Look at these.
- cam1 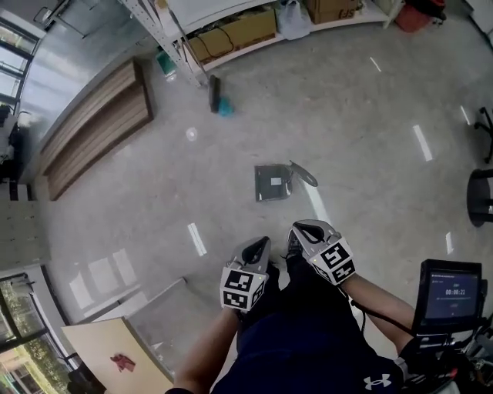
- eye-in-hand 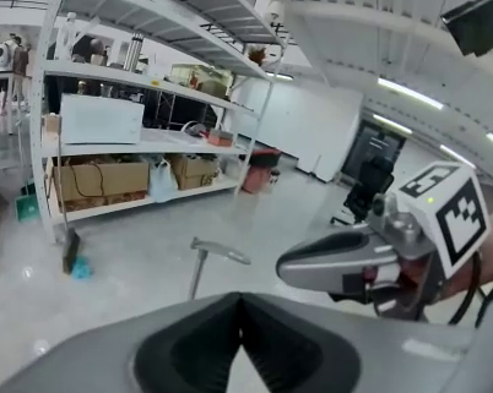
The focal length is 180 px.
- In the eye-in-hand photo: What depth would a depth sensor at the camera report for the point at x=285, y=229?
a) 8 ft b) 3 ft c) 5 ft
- c) 5 ft
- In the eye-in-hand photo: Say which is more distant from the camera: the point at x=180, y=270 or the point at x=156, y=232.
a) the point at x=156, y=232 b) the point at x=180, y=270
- a) the point at x=156, y=232
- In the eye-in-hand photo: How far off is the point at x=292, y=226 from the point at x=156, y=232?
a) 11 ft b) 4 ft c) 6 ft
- b) 4 ft
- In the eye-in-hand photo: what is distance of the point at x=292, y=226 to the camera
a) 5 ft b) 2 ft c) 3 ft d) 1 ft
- a) 5 ft
